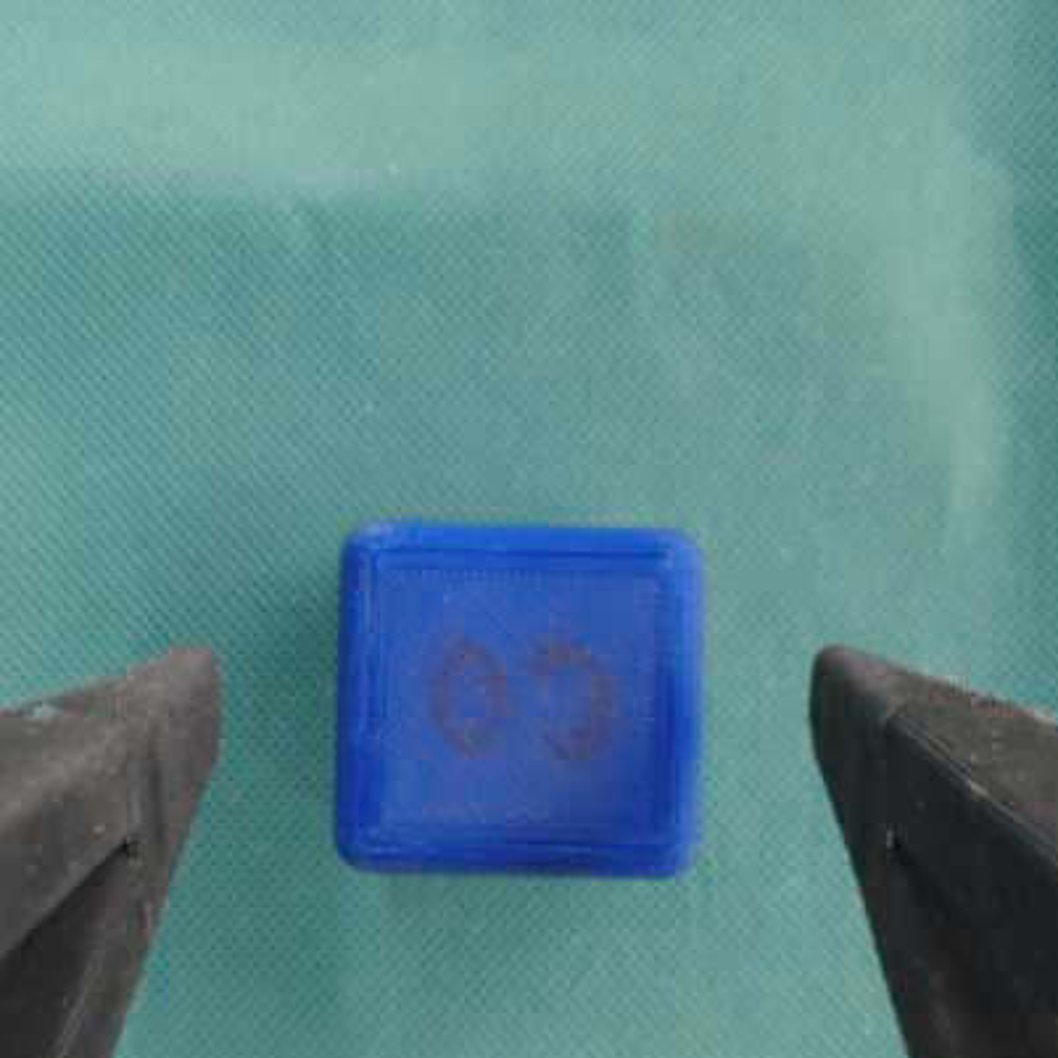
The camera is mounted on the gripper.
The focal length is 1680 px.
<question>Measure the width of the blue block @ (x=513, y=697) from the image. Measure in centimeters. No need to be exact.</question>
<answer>The blue block @ (x=513, y=697): about 4 centimeters.</answer>
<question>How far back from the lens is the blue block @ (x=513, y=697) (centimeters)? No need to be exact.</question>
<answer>Looks like 18 centimeters.</answer>
